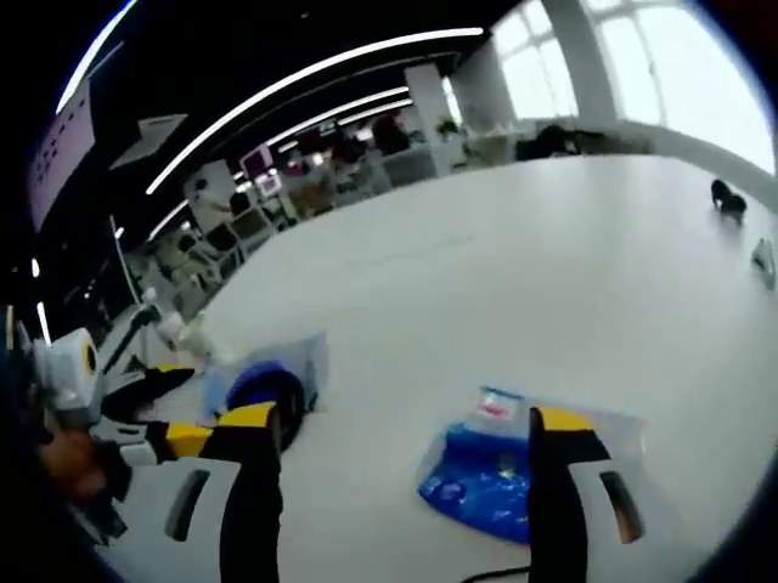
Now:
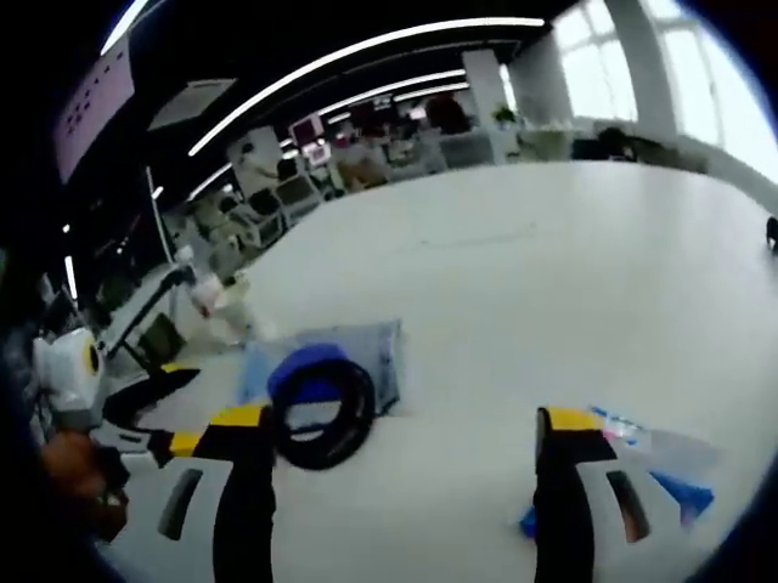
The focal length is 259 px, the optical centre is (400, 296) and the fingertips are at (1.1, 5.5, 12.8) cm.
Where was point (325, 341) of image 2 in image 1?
[269, 358]
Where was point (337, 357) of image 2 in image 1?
[276, 370]
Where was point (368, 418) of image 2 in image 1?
[299, 418]
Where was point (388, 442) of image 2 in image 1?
[315, 436]
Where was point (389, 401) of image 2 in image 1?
[311, 400]
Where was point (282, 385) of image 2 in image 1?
[233, 399]
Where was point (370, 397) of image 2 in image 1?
[301, 400]
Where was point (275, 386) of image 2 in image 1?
[230, 401]
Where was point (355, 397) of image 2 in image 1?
[289, 401]
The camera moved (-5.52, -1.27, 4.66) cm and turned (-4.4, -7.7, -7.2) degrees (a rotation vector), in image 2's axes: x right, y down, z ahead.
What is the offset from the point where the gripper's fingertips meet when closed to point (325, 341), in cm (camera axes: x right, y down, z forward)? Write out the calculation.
Same point in image 1: (269, 358)
Lens distortion: too large to triangulate
Estimated depth ~ 28.6 cm
Right of the camera ~ -8.7 cm
Down from the camera ~ 5.2 cm
From the fingertips = (right, down, depth) - fingertips = (-8.7, 5.2, 28.6) - (1.1, 5.5, 12.8) = (-9.8, -0.3, 15.8) cm
Between the fingers? no
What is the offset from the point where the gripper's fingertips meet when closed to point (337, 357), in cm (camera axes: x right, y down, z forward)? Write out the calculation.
Same point in image 1: (276, 370)
Lens distortion: too large to triangulate
Estimated depth ~ 25.6 cm
Right of the camera ~ -6.6 cm
Down from the camera ~ 6.3 cm
From the fingertips = (right, down, depth) - fingertips = (-6.6, 6.3, 25.6) - (1.1, 5.5, 12.8) = (-7.7, 0.8, 12.8) cm
Between the fingers? no
